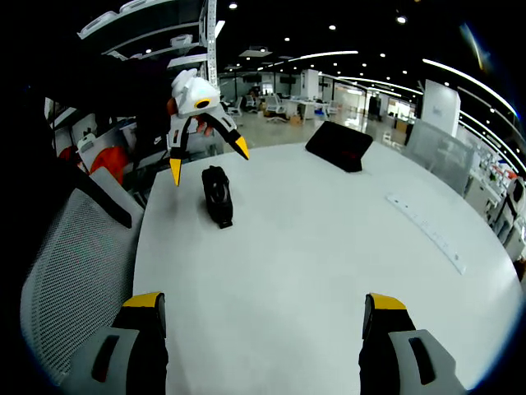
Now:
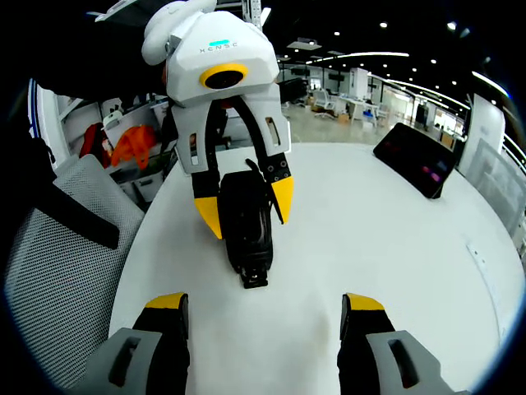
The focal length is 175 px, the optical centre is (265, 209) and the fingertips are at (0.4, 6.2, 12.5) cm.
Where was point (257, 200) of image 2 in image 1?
[224, 177]
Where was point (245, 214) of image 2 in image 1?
[219, 184]
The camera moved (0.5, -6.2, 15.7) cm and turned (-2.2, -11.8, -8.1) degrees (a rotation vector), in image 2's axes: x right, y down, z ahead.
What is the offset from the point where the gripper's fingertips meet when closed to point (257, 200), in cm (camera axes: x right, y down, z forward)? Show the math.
In image 1: (224, 177)
Lens distortion: small
With the camera's turn undone = (224, 177) rotated by (2.2, 11.8, 8.1) degrees = (266, 168)
Parallax in y = 168 - 200 = -32 px
Pixels from centre = 168 - 209 = -41 px
Depth = (focal length * move down - pixels from centre * move ahead) / parallax = (175 * (-6.2) - (-41) * 15.7) / (-32) = (-1085 - (-643.7)) / (-32) = -441.3 / (-32) = 13.8 cm
Right of the camera = (x - centre x) * depth / focal length = (257 - 265) * 13.8 / 175 = -0.6 cm
Down from the camera = (y - centre y) * depth / focal length = (200 - 209) * 13.8 / 175 = -0.7 cm
Offset = (right, down, depth) - fingertips = (-0.6, -0.7, 13.8) - (0.4, 6.2, 12.5) = (-1.0, -6.9, 1.3) cm
Between the fingers? no
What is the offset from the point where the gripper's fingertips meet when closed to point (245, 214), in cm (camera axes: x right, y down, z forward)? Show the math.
In image 1: (219, 184)
Lens distortion: small
With the camera's turn undone = (219, 184) rotated by (2.2, 11.8, 8.1) degrees = (260, 174)
Parallax in y = 174 - 214 = -40 px
Pixels from centre = 174 - 209 = -35 px
Depth = (focal length * move down - pixels from centre * move ahead) / parallax = (175 * (-6.2) - (-35) * 15.7) / (-40) = (-1085 - (-549.5)) / (-40) = -535.5 / (-40) = 13.4 cm
Right of the camera = (x - centre x) * depth / focal length = (245 - 265) * 13.4 / 175 = -1.5 cm
Down from the camera = (y - centre y) * depth / focal length = (214 - 209) * 13.4 / 175 = 0.4 cm
Offset = (right, down, depth) - fingertips = (-1.5, 0.4, 13.4) - (0.4, 6.2, 12.5) = (-1.9, -5.8, 0.9) cm
Between the fingers? no
